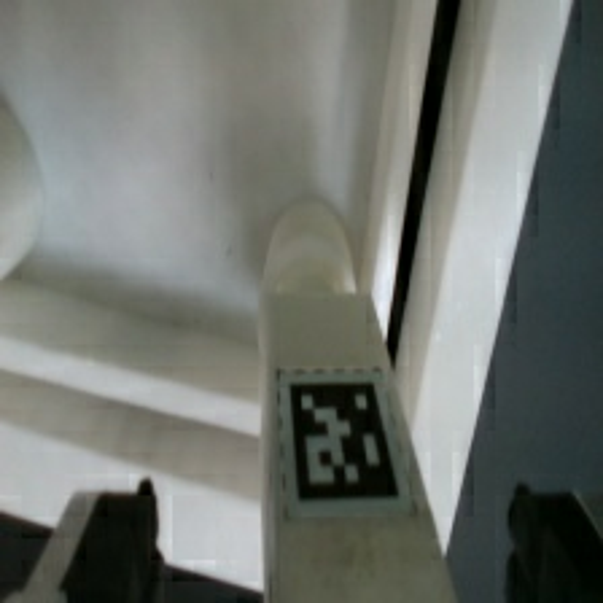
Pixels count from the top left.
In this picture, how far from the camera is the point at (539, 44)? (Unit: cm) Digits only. 11.5
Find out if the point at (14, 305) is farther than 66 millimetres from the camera Yes
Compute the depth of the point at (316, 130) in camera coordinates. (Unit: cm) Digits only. 14.9
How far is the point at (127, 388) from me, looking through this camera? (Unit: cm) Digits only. 15.9
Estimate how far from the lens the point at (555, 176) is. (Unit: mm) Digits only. 155
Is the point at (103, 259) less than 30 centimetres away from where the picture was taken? Yes
